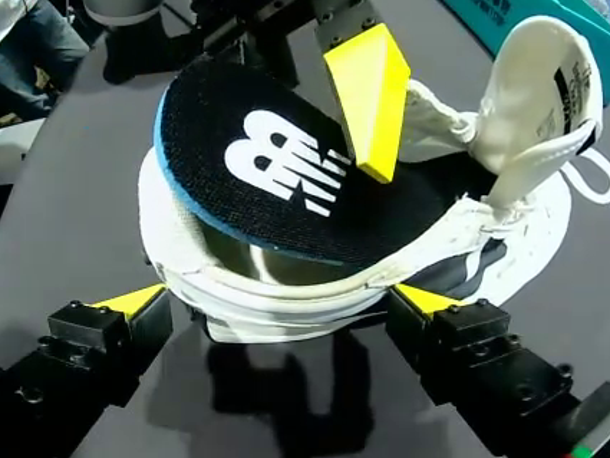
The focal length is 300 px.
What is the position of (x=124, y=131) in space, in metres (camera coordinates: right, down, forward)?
(-0.175, -0.090, 0.247)

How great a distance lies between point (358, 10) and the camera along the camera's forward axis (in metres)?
0.08

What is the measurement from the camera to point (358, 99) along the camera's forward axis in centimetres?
7.5

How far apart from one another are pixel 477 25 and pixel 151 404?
1.958ft

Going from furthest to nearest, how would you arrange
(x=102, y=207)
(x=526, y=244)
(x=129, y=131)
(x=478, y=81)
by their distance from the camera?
(x=478, y=81), (x=129, y=131), (x=102, y=207), (x=526, y=244)

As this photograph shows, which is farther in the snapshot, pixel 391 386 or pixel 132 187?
pixel 132 187

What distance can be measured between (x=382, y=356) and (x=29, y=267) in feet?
0.93

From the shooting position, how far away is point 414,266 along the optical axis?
0.10 m

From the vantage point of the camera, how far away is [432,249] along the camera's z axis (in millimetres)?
100

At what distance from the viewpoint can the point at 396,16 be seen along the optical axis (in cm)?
36.6

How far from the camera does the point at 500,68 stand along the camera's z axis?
9.7cm

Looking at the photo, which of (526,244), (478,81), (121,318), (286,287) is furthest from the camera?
(478,81)

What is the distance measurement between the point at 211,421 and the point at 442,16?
23.45 inches

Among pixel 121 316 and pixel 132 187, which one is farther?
pixel 132 187

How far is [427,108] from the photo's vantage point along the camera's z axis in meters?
0.11

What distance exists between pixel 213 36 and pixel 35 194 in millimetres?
245

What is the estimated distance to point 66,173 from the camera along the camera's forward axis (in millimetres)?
224

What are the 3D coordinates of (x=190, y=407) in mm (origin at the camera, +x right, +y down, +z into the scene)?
(-67, 114, 157)

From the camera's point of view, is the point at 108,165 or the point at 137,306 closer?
the point at 137,306

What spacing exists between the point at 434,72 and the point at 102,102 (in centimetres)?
38.9

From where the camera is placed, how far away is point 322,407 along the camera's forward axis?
163 mm

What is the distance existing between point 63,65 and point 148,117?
76.0 cm

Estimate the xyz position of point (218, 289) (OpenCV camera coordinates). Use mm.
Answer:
(-29, 21, 101)
